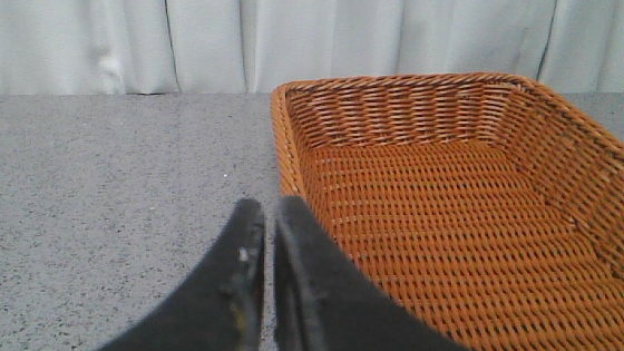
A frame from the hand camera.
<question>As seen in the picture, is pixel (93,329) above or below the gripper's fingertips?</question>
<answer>below</answer>
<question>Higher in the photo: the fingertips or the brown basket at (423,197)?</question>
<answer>the brown basket at (423,197)</answer>
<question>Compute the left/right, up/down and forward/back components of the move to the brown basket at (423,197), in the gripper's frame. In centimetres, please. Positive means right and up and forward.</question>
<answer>12.4, -14.3, 27.4</answer>
